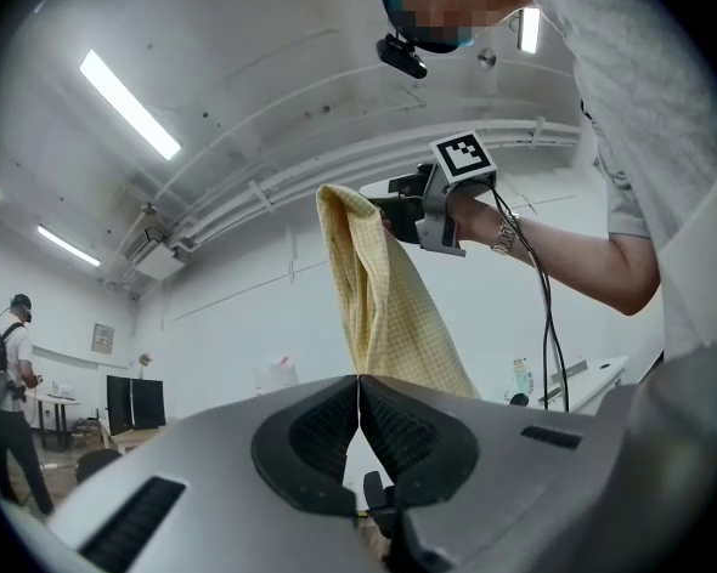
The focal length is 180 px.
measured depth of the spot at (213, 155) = 1.641 m.
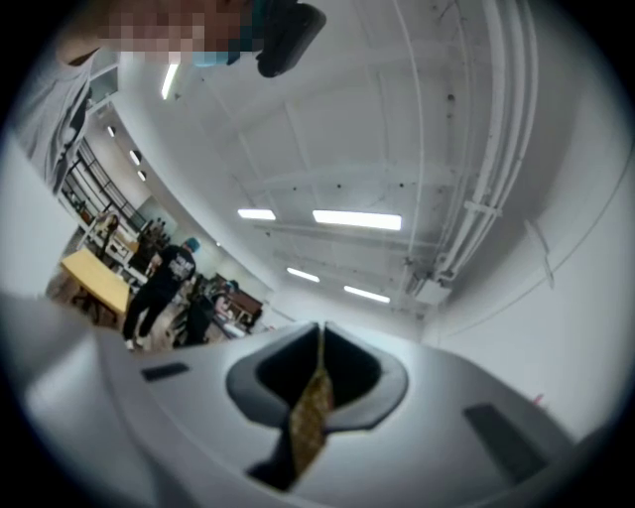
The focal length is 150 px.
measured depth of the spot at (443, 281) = 2.229 m.
